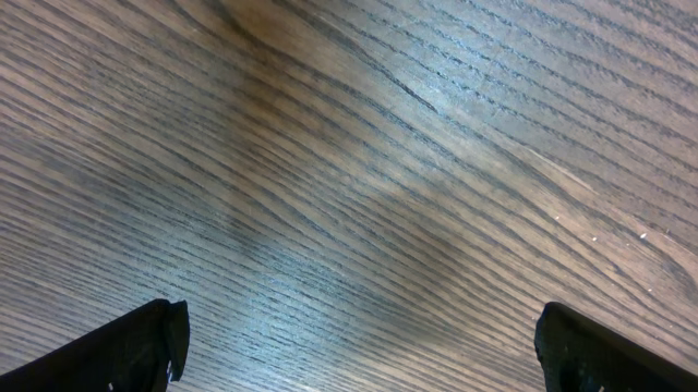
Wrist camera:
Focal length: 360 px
How far away from the viewer does the surface at column 471, row 242 sit? Roughly is fine. Use a full sentence.
The distance between the lens and the surface at column 471, row 242 is 131mm.
Is the surface at column 612, row 266 more remote from the camera than the surface at column 421, row 58? True or false?
True.
If I'm looking through this camera, how far away is the surface at column 606, row 375? Roughly is fine. Use a full sentence.
The photo places the surface at column 606, row 375 at a depth of 65mm.
Quick check: how far is the surface at column 471, row 242 from the surface at column 281, row 209? Roughly is fine. Use a full sentence.
The surface at column 471, row 242 and the surface at column 281, row 209 are 70mm apart.
Checking: how far is the surface at column 144, row 112 from my camera right now? Roughly is fine. Use a full sentence.
The distance from the camera to the surface at column 144, row 112 is 109mm.
For this image, determine the depth of the surface at column 281, row 209. Roughly is fine. Use a full sentence.
From the viewpoint of this photo, the surface at column 281, row 209 is 122mm away.
For this image, determine the depth of the surface at column 33, row 278. Roughly is fine. Use a full sentence.
Along the camera's viewing axis, the surface at column 33, row 278 is 122mm out.
